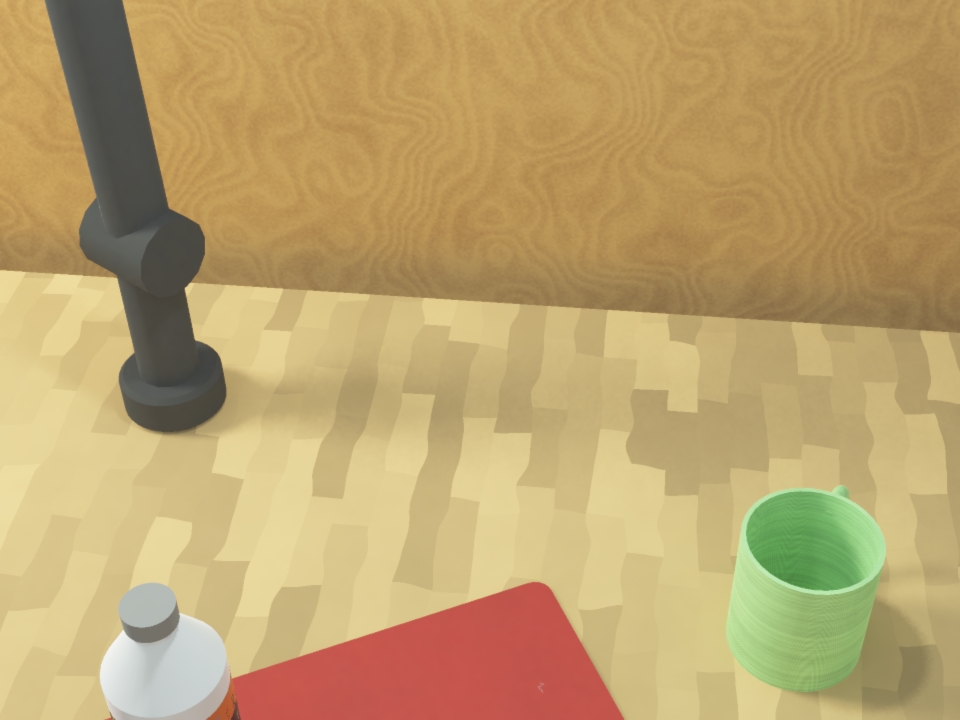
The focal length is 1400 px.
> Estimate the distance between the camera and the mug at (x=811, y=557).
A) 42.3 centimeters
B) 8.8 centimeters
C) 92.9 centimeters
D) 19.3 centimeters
C
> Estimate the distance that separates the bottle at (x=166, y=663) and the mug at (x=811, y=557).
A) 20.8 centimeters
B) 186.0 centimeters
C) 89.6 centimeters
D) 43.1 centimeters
D
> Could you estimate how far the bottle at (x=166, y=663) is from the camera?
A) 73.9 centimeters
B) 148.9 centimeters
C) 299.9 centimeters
A
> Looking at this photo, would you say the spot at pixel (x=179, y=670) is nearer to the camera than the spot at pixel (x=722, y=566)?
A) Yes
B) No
A
